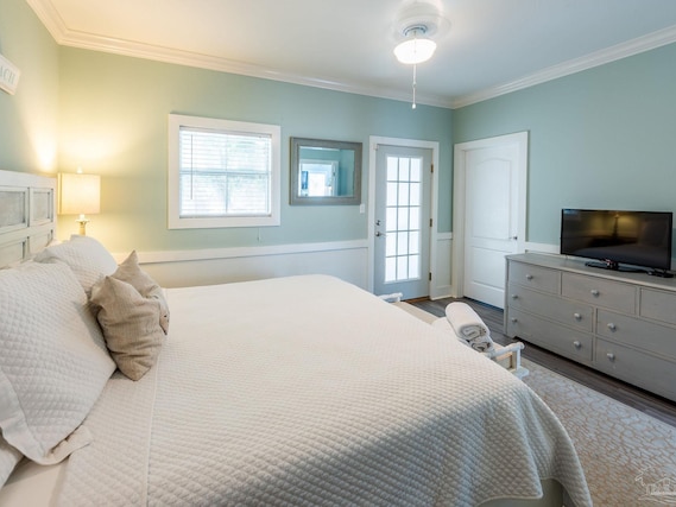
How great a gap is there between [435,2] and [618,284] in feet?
7.47

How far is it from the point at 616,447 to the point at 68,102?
13.7 ft

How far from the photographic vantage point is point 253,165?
338cm

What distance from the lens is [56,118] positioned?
2.61m

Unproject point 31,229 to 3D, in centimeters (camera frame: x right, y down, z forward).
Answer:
(-177, -14, 199)

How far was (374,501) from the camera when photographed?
0.94 m

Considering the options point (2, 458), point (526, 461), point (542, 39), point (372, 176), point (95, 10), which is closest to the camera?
point (2, 458)

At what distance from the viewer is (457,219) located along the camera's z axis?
460 centimetres

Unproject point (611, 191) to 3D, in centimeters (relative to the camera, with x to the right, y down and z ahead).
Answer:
(230, -52, 314)

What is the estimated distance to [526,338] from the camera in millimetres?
3303

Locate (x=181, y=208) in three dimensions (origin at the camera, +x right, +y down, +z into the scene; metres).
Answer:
(-1.38, -0.40, 3.10)

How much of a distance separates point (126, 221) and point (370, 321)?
90.6 inches

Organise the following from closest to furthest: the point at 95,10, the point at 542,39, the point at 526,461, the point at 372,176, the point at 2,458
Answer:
the point at 2,458, the point at 526,461, the point at 95,10, the point at 542,39, the point at 372,176

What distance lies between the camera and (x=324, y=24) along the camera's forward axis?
8.36 feet

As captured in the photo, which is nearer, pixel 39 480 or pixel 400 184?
pixel 39 480

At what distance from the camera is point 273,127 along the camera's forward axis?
134 inches

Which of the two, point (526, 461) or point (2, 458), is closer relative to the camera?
point (2, 458)

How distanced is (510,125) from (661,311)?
7.55 feet

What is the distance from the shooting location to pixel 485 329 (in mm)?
1945

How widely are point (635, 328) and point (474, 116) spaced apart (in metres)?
2.76

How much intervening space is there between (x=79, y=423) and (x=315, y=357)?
0.76 meters

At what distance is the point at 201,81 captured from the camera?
3.09m

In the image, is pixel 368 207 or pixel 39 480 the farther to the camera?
pixel 368 207
